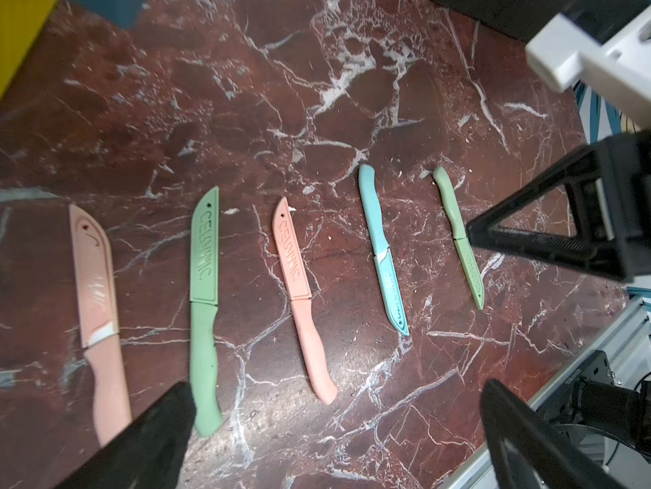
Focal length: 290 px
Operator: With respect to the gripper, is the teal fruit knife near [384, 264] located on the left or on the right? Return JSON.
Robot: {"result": "right"}
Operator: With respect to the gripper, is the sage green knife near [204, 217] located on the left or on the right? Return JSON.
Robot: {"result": "left"}
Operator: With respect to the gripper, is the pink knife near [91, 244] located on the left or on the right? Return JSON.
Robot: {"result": "left"}
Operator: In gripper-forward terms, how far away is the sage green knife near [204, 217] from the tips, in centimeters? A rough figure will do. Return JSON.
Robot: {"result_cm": 14}
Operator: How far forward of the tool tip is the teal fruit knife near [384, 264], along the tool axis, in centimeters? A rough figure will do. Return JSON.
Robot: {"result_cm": 19}
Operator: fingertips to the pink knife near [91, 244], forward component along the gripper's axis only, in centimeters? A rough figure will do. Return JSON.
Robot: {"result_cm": 11}
